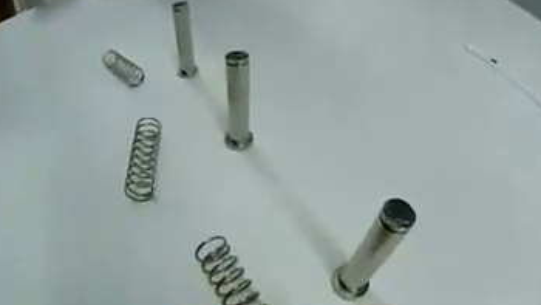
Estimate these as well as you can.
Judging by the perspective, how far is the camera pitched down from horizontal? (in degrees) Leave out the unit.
45
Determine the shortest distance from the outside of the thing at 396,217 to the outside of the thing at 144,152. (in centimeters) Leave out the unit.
10
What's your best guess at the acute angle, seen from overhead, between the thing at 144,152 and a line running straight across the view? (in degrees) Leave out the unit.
82
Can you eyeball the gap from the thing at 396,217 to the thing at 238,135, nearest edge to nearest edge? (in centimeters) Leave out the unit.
9
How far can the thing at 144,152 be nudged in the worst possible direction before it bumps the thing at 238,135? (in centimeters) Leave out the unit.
4
